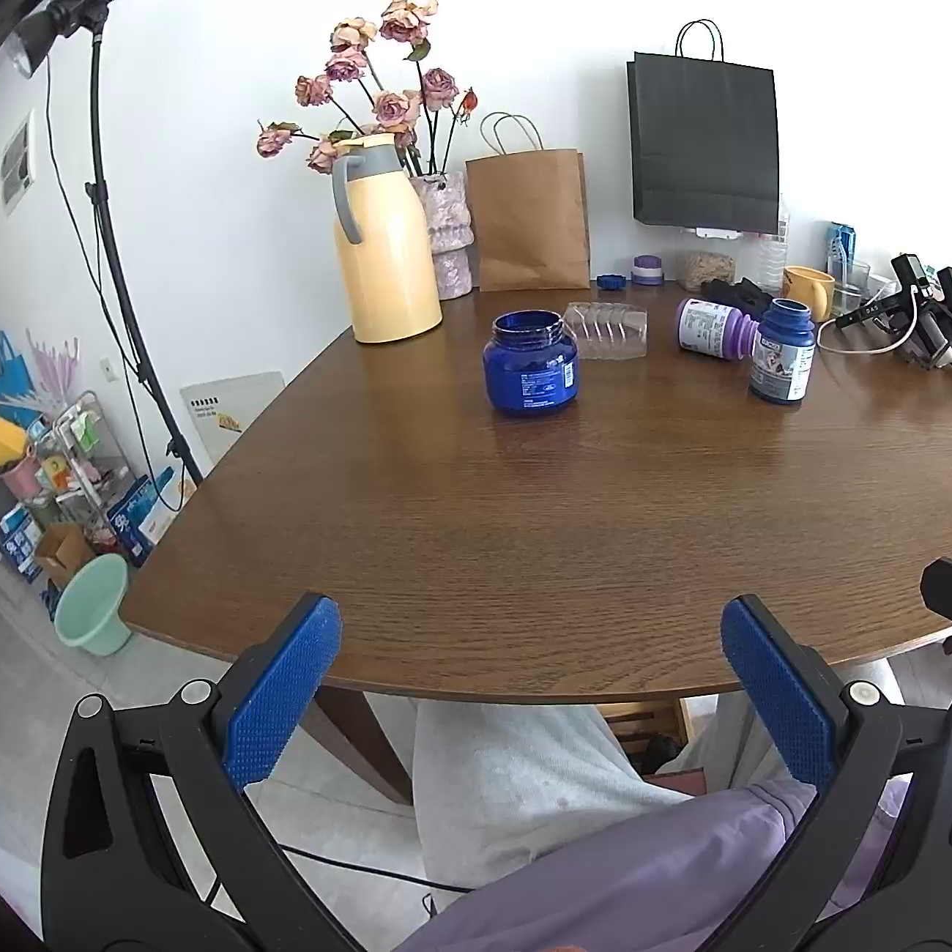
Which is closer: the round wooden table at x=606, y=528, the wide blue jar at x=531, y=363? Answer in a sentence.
Of the two, the round wooden table at x=606, y=528 and the wide blue jar at x=531, y=363, the one nearest the camera is the round wooden table.
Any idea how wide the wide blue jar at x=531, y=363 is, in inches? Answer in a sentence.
The width of the wide blue jar at x=531, y=363 is 3.4 inches.
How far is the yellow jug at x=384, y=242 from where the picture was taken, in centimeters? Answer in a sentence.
The depth of the yellow jug at x=384, y=242 is 53.9 centimeters.
